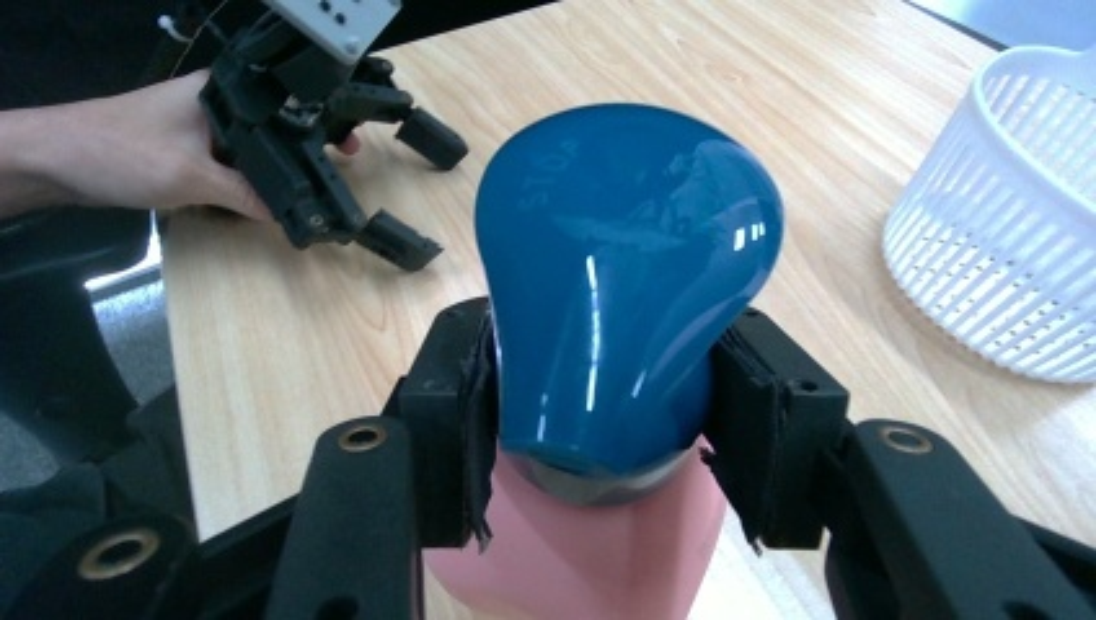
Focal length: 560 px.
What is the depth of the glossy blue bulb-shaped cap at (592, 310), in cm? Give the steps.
True span ~ 5.4 cm
Edge pixels: (532, 462), (672, 111)
Span in pixels = sqrt((672 - 532)**2 + (462 - 111)**2) = 378 px
Distance from the camera = focal length * true span / span in pixels = 560 * 5.4 / 378 = 8.0 cm
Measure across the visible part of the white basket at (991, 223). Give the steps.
True span ~ 13.5 cm
Edge pixels: (990, 65), (990, 357)
Span in pixels = 357 - 65 = 292 px
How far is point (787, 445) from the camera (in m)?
0.073
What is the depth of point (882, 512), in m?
0.059
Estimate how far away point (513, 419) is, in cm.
7.3
